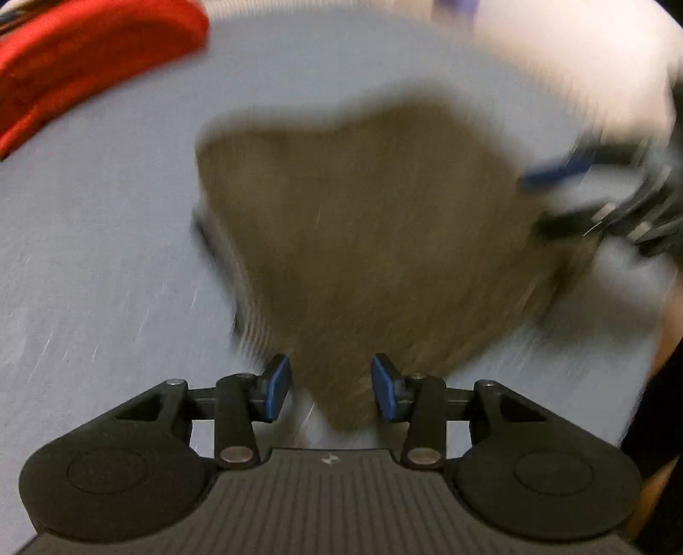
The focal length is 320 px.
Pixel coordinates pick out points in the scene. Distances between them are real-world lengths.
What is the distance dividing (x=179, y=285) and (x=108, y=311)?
0.074 metres

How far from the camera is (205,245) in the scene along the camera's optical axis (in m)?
0.266

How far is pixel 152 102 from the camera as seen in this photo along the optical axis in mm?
425

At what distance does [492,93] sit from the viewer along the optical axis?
1.614ft

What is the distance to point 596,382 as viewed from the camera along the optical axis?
20.0 centimetres

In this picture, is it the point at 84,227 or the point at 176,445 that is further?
the point at 84,227

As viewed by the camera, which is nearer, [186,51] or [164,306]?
[164,306]

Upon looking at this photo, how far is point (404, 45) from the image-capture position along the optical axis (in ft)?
1.983

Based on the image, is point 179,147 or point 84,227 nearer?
point 84,227

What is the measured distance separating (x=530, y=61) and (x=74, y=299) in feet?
4.132

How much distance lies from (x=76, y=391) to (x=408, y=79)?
0.650 m

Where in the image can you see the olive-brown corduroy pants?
(376, 239)

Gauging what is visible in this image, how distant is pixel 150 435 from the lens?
0.198 feet

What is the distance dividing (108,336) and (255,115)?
0.335m

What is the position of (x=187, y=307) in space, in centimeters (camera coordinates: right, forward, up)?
(-11.7, 23.6, -1.7)

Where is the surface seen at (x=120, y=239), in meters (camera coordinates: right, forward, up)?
(-0.216, 0.267, 0.047)

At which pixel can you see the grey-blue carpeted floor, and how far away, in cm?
[106,256], 25.6 cm

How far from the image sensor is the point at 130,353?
8.35 inches

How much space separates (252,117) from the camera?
381 millimetres
